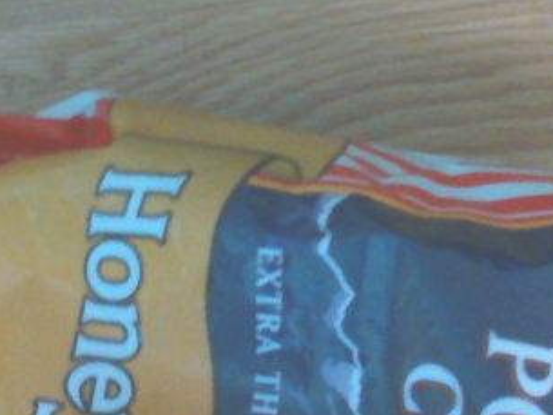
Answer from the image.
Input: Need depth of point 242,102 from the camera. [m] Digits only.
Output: 0.227
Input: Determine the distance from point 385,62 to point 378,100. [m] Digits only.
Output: 0.008
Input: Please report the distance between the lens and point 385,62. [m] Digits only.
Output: 0.226
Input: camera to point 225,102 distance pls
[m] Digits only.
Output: 0.228
